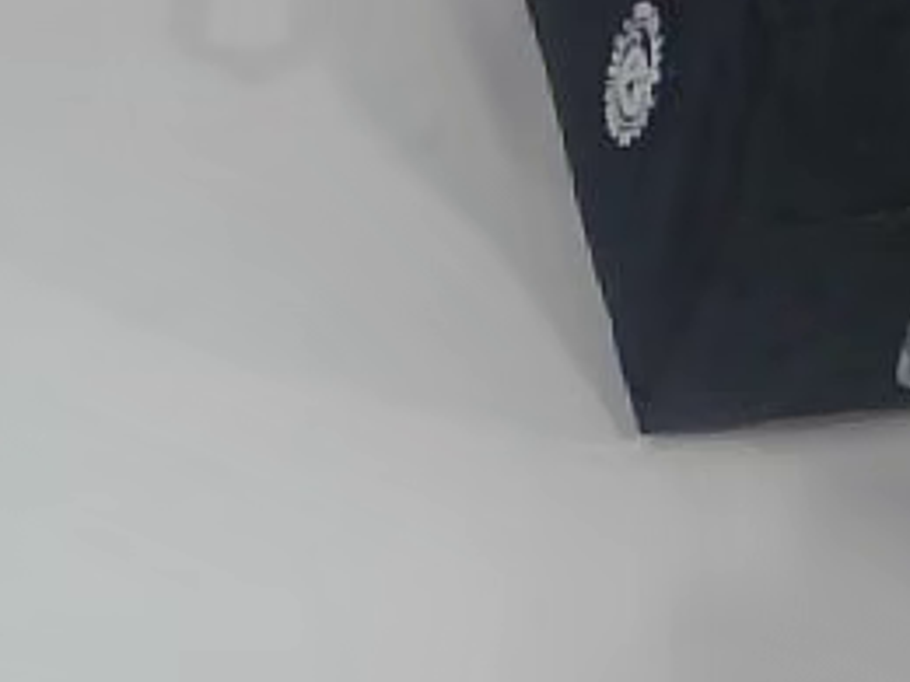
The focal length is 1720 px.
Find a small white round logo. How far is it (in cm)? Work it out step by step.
Pixel: (635, 54)
Edges: (621, 145), (649, 5)
Size in pixels = sqrt((649 - 621)^2 + (145 - 5)^2) = 143 px
Physical size: about 3.7 cm
Depth = focal length * physical size / size in pixels = 1720 * 3.7 / 143 = 44.5 cm
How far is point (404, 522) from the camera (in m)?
0.435
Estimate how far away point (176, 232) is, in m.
0.503
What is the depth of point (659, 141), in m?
0.413
